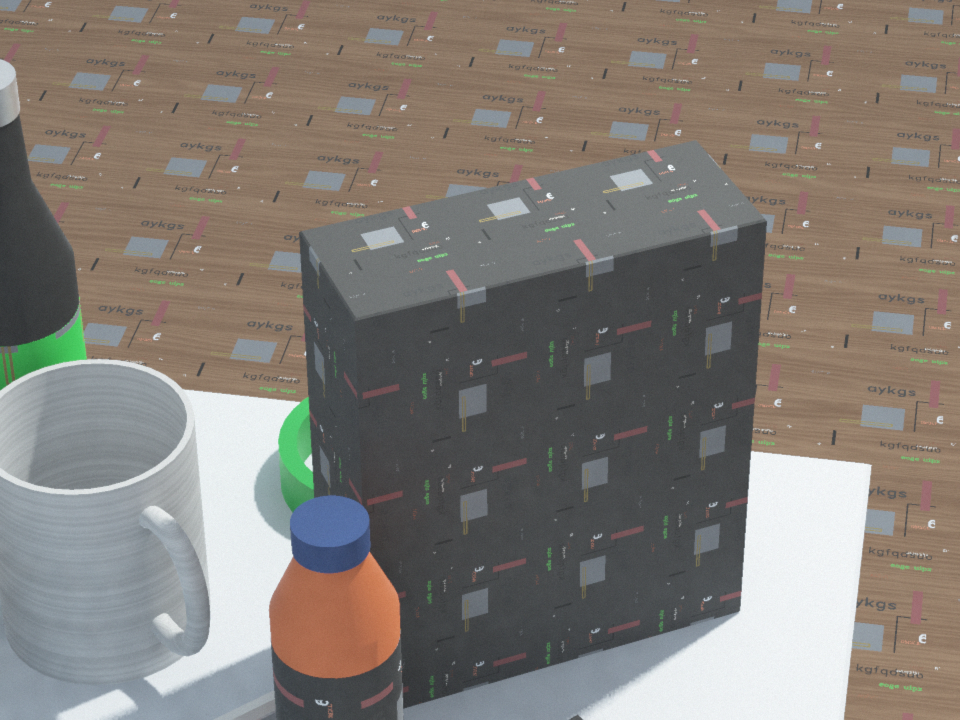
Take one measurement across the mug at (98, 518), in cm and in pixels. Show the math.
True size ≈ 13.8 cm
Edge pixels: (84, 360), (113, 683)
Apparent size = √((113 − 84)² + (683 − 360)²) = 324 px
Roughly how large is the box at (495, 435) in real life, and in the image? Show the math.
True size ≈ 18.7 cm
Edge pixels: (313, 478), (755, 376)
Apparent size = √((755 − 313)² + (478 − 376)²) = 454 px
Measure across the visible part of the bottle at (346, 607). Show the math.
True size ≈ 4.9 cm
Edge pixels: (269, 611), (398, 606)
Apparent size = √((398 − 269)² + (611 − 606)²) = 129 px
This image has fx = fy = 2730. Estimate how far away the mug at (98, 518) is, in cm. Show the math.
Depth = focal length × true size ÷ apparent size = 2730 × 13.8 ÷ 324 = 116.3 cm
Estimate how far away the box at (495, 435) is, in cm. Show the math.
Depth = focal length × true size ÷ apparent size = 2730 × 18.7 ÷ 454 = 112.4 cm
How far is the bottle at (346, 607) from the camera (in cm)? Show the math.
Depth = focal length × true size ÷ apparent size = 2730 × 4.9 ÷ 129 = 103.7 cm
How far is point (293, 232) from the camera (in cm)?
292.1
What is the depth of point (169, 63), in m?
3.20
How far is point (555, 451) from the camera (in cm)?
109.9
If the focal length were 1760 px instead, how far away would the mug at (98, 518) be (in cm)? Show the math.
Depth = focal length × true size ÷ apparent size = 1760 × 13.8 ÷ 324 = 75.0 cm
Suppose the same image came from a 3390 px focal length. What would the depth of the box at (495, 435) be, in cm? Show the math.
Depth = focal length × true size ÷ apparent size = 3390 × 18.7 ÷ 454 = 139.6 cm
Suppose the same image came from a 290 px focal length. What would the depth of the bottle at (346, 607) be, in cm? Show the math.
Depth = focal length × true size ÷ apparent size = 290 × 4.9 ÷ 129 = 11.0 cm
